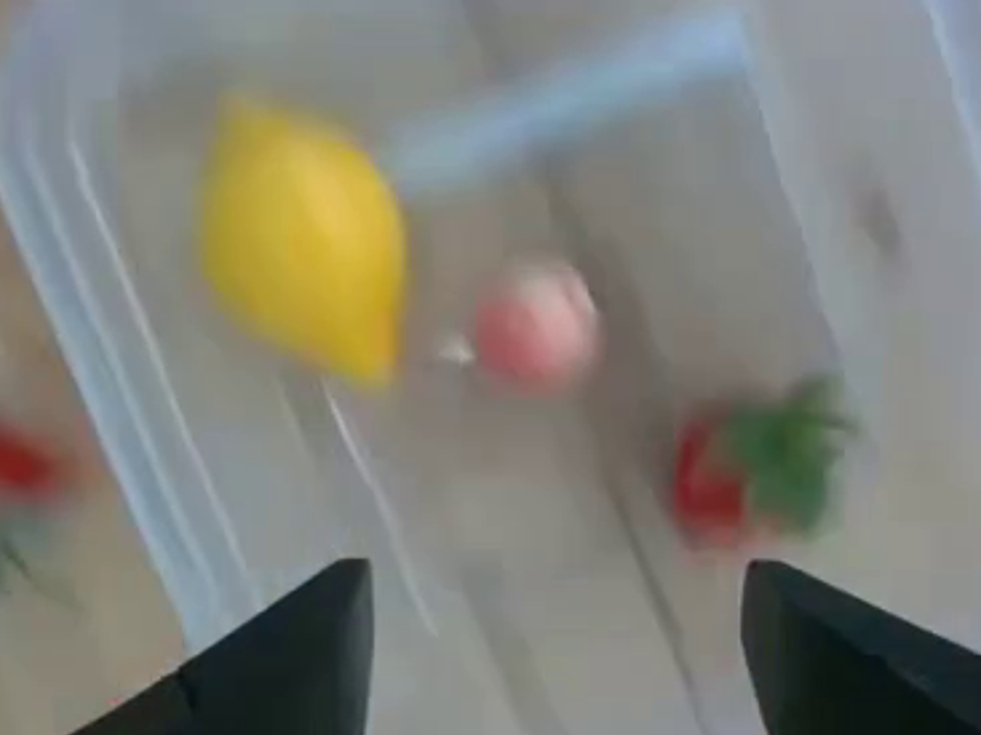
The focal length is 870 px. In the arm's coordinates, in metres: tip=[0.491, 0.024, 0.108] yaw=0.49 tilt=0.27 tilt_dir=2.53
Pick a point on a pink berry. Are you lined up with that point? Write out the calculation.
Pink berry: at (535, 330)
Going straight down, the gripper lands at: (597, 473)
Gap right in the picture: about -0.016 m
Gap up in the picture: about 0.037 m
Picture right, in the arm's axes = (cos(yaw), sin(yaw)) = (cos(0.49), sin(0.49)) = (0.882, 0.471)
Picture up, in the arm's axes = (-sin(yaw), cos(yaw)) = (-0.471, 0.882)
Move = gap right * picture right + gap up * picture up = -0.016 * (0.882, 0.471) + 0.037 * (-0.471, 0.882) = (-0.032, 0.025) m
Goal = tip + move = (0.491, 0.024) + (-0.032, 0.025) = (0.459, 0.049) m
Distance to move = sqrt((-0.032)^2 + 0.025^2) = 0.041 m
Lined up (within 0.02 m)? 0.041 >= 0.02, so no
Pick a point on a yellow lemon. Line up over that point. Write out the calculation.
Yellow lemon: at (303, 236)
Going straight down, the gripper lands at: (597, 473)
Gap right in the picture: about -0.070 m
Gap up in the picture: about 0.058 m
Picture right, in the arm's axes = (cos(yaw), sin(yaw)) = (cos(0.49), sin(0.49)) = (0.882, 0.471)
Picture up, in the arm's axes = (-sin(yaw), cos(yaw)) = (-0.471, 0.882)
Move = gap right * picture right + gap up * picture up = -0.070 * (0.882, 0.471) + 0.058 * (-0.471, 0.882) = (-0.089, 0.018) m
Goal = tip + move = (0.491, 0.024) + (-0.089, 0.018) = (0.402, 0.042) m
Distance to move = sqrt((-0.089)^2 + 0.018^2) = 0.091 m
Lined up before the move (within 0.02 m)? 0.091 >= 0.02, so no
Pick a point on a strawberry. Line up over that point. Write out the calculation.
Strawberry: at (755, 450)
Going straight down, the gripper lands at: (597, 473)
Gap right in the picture: about 0.040 m
Gap up in the picture: about 0.007 m
Picture right, in the arm's axes = (cos(yaw), sin(yaw)) = (cos(0.49), sin(0.49)) = (0.882, 0.471)
Picture up, in the arm's axes = (-sin(yaw), cos(yaw)) = (-0.471, 0.882)
Move = gap right * picture right + gap up * picture up = 0.040 * (0.882, 0.471) + 0.007 * (-0.471, 0.882) = (0.032, 0.025) m
Goal = tip + move = (0.491, 0.024) + (0.032, 0.025) = (0.523, 0.049) m
Distance to move = sqrt(0.032^2 + 0.025^2) = 0.041 m
Lined up before the move (within 0.02 m)? 0.041 >= 0.02, so no
